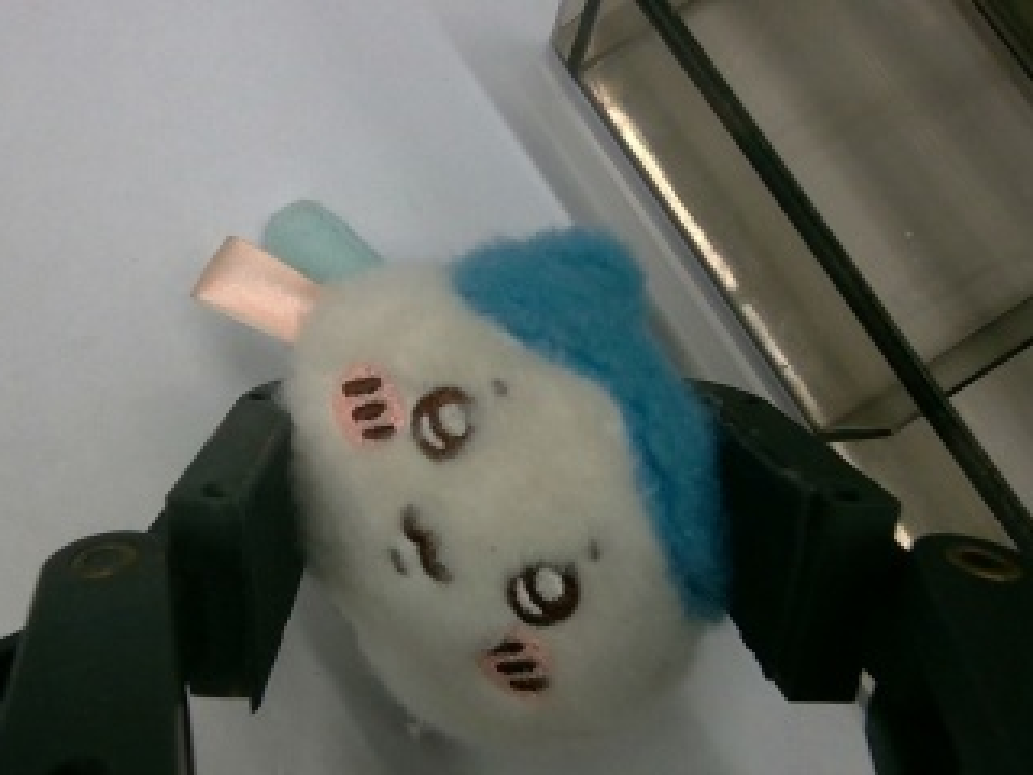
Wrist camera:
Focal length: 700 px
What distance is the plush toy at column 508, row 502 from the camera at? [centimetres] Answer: Around 6.4 cm.
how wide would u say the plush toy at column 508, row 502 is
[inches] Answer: Looks like 1.6 in.
